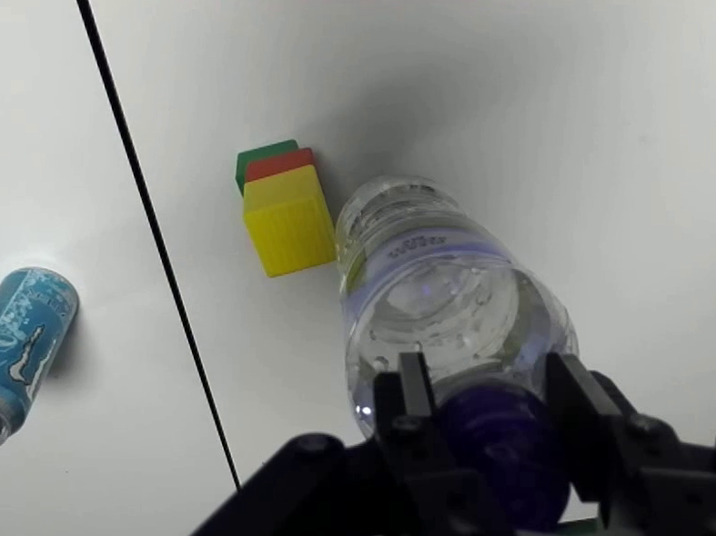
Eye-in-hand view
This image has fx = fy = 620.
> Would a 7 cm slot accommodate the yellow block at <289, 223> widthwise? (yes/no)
yes
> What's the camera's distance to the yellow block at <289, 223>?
15.4 in
